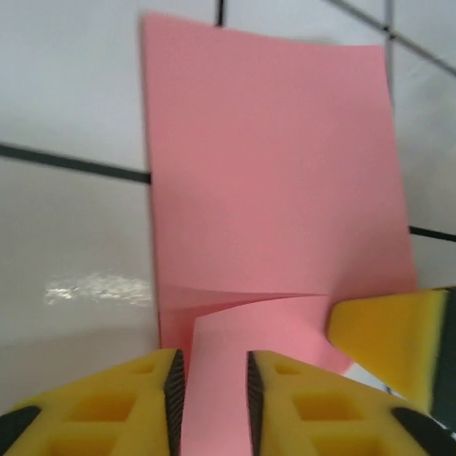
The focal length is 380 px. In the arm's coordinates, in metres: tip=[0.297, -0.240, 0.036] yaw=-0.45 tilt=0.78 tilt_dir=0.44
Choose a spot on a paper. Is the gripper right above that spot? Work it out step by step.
Paper: pixel (286, 327)
Where the gripper would land: (168, 348)
Offset right in the image ≈ 0.046 m
Offset up in the image ≈ 0.004 m
Image right, in the arm's axes = (cos(yaw), sin(yaw)) = (cos(-0.45), sin(-0.45)) = (0.900, -0.435)
Image up, in the arm's axes = (-sin(yaw), cos(yaw)) = (0.435, 0.900)
Move = offset right × image right + offset up × image up = 0.046 × (0.900, -0.435) + 0.004 × (0.435, 0.900) = (0.043, -0.016) m
Target = tip + move = (0.297, -0.240) + (0.043, -0.016) = (0.340, -0.256) m
Length of the move = √(0.043² + (-0.016)²) = 0.046 m
Lined up (within 0.02 m)? 0.046 ≥ 0.02, so no
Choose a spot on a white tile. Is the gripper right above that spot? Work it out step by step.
White tile: pixel (438, 109)
Where the gripper would land: (168, 348)
Offset right in the image ≈ 0.163 m
Offset up in the image ≈ 0.115 m
Image right, in the arm's axes = (cos(yaw), sin(yaw)) = (cos(-0.45), sin(-0.45)) = (0.900, -0.435)
Image up, in the arm's axes = (-sin(yaw), cos(yaw)) = (0.435, 0.900)
Move = offset right × image right + offset up × image up = 0.163 × (0.900, -0.435) + 0.115 × (0.435, 0.900) = (0.197, 0.033) m
Target = tip + move = (0.297, -0.240) + (0.197, 0.033) = (0.494, -0.207) m
Length of the move = √(0.197² + 0.033²) = 0.200 m
Lined up (within 0.02 m)? 0.200 ≥ 0.02, so no
